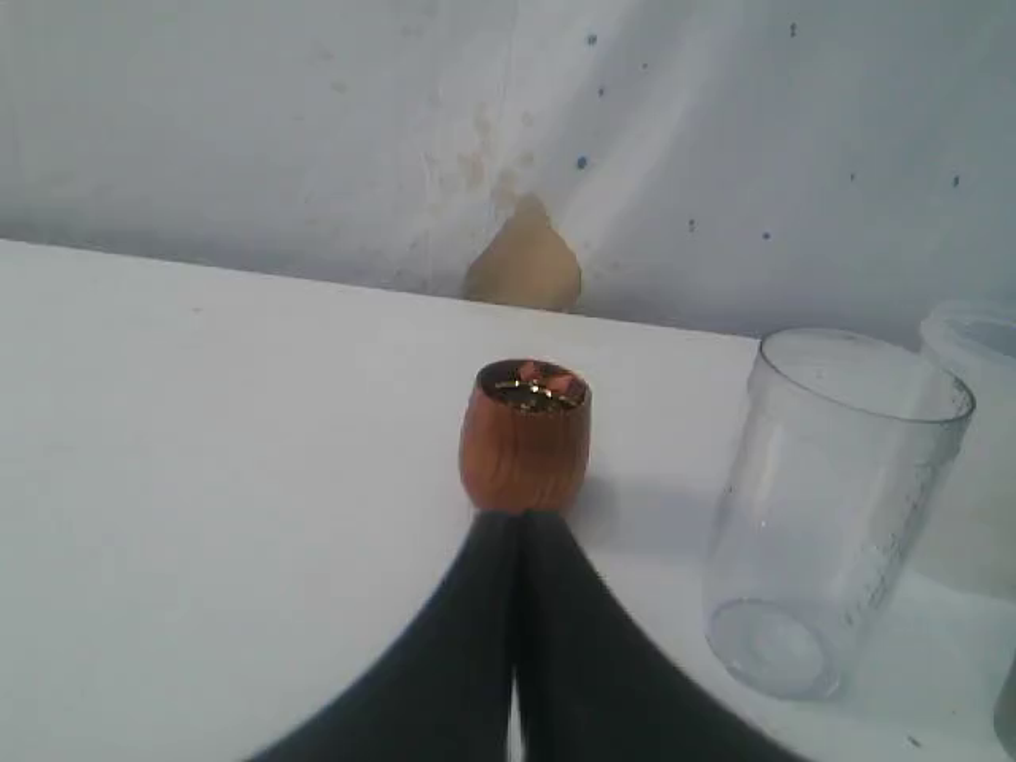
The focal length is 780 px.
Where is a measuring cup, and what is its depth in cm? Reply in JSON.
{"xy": [824, 507], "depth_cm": 30.6}
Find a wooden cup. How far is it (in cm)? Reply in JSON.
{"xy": [524, 437], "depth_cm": 40.5}
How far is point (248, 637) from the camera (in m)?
0.345
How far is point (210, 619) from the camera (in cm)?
35.1
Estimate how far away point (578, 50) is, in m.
0.679
